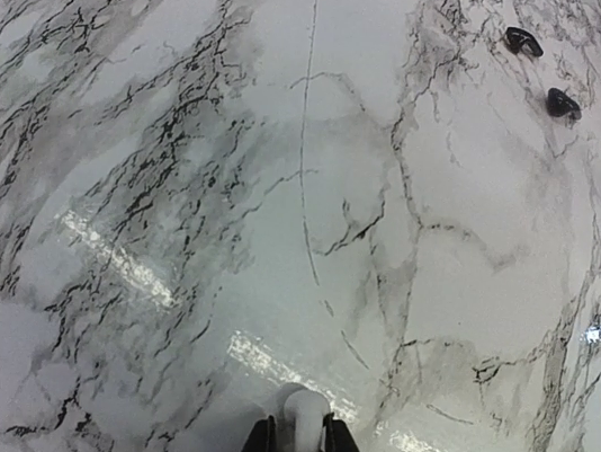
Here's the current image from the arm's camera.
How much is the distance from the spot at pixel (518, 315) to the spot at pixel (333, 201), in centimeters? About 8.6 centimeters apart.
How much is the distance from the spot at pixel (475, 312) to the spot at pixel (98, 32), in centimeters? About 17.3 centimeters apart.
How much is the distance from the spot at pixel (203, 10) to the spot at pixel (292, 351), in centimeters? About 12.8 centimeters apart.
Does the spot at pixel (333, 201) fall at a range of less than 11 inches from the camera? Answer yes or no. yes
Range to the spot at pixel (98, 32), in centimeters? The depth is 11.7 centimeters.
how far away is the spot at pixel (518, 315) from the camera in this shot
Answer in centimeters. The camera is 12.9 centimeters from the spot at pixel (518, 315).
